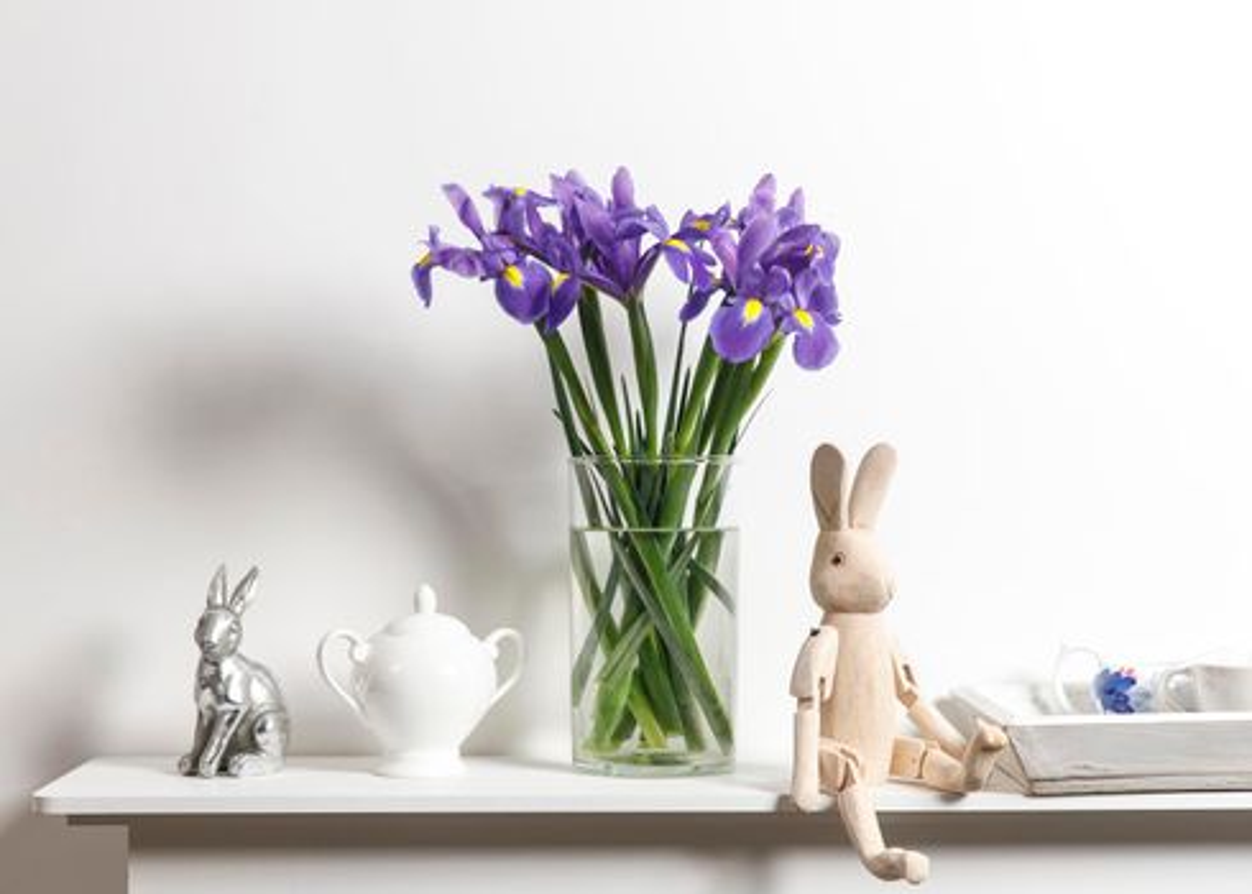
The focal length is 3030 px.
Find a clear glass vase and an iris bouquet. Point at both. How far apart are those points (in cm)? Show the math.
Clear glass vase: at (652, 616), depth ≈ 213.7 cm
Iris bouquet: at (652, 425), depth ≈ 215.0 cm
Gap in the image plane ≈ 13.5 cm
Depth gap = 215.0 − 213.7 = 1.3 cm
Straight-line distance = √(gap in the image plane² + depth gap²) = √(13.5² + 1.3²) = 13.6 cm
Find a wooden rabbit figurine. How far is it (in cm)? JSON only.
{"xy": [864, 675], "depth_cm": 210.1}
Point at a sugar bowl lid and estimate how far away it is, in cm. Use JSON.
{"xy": [425, 616], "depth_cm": 215.1}
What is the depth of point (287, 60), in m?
2.281
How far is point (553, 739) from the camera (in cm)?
226.8
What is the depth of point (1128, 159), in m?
2.320
